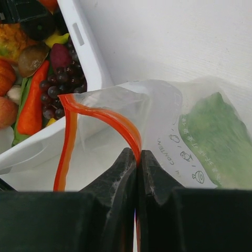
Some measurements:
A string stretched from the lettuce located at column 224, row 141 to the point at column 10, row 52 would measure 0.43 meters.
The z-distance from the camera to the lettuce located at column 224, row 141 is 0.33 meters.
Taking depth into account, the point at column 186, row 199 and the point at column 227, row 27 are 0.41 meters apart.
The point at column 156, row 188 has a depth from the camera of 0.08 meters.
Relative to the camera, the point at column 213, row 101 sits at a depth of 0.35 meters.
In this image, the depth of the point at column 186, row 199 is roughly 0.03 meters.
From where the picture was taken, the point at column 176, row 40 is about 0.40 meters away.
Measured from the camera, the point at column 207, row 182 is 0.33 meters away.
